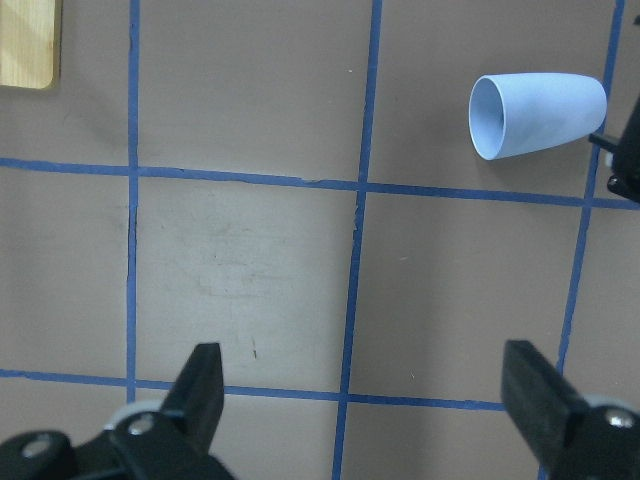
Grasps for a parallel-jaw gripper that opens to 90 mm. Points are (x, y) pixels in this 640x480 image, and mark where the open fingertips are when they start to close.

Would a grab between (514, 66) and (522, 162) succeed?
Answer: Yes

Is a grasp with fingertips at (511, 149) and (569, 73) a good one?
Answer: No

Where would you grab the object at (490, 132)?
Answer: [[541, 61], [541, 161]]

